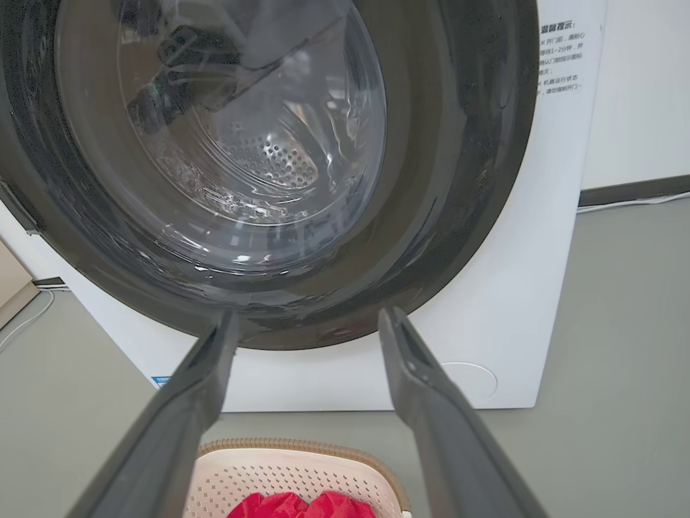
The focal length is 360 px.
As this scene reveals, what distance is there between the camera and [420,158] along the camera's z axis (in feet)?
0.86

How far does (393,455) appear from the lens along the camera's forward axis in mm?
482

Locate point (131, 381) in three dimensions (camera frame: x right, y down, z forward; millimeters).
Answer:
(-443, 258, 683)

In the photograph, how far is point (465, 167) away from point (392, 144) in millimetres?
54

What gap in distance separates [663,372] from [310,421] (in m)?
0.51

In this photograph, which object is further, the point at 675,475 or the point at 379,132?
the point at 675,475

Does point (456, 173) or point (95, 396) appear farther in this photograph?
point (95, 396)

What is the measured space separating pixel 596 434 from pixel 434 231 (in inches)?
15.60

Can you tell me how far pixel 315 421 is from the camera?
0.54m

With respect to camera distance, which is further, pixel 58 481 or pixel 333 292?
pixel 58 481

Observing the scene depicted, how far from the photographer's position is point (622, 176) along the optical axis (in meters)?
0.67

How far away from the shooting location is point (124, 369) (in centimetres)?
71.3

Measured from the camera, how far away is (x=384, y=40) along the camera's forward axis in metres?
0.22

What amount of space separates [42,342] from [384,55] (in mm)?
1099

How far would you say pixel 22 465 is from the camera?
1.872 ft

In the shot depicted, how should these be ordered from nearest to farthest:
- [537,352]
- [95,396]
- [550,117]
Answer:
[550,117]
[537,352]
[95,396]

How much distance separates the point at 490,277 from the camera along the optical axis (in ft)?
1.15

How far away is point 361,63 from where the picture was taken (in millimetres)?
243

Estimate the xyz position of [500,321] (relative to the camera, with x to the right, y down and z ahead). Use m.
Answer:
(0.161, 0.065, 0.386)

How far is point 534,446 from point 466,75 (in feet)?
1.54

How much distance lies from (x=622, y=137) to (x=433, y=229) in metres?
0.55

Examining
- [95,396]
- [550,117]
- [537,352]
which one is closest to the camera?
[550,117]

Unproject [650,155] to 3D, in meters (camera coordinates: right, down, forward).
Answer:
(0.524, -0.178, 0.644)
